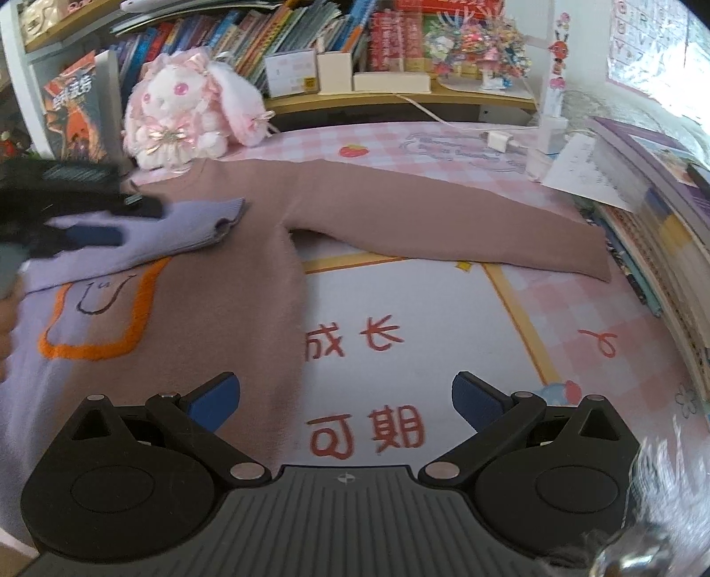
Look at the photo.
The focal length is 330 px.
<question>Which is nearer in depth, pixel column 261, row 85 or pixel column 499, row 311?</question>
<answer>Checking pixel column 261, row 85 against pixel column 499, row 311, the one with less depth is pixel column 499, row 311.</answer>
<question>i need the depth for pixel column 77, row 269
Round it.</question>
<answer>The range from the camera to pixel column 77, row 269 is 26 centimeters.</answer>
<question>Can you see whether pixel column 246, row 410 or pixel column 278, row 33 is farther from the camera?</question>
<answer>Ranking pixel column 246, row 410 and pixel column 278, row 33 by depth, the farther comes out as pixel column 278, row 33.</answer>
<question>I want to know how far pixel column 499, row 311 is from pixel column 261, row 85. Round it.</question>
<answer>A string stretched from pixel column 499, row 311 to pixel column 261, row 85 would measure 51 centimeters.</answer>
<question>Report the point-to-point distance between pixel column 191, row 440 and pixel column 278, row 33. Round it.</question>
<answer>Straight-line distance, pixel column 191, row 440 to pixel column 278, row 33: 59 centimeters.</answer>
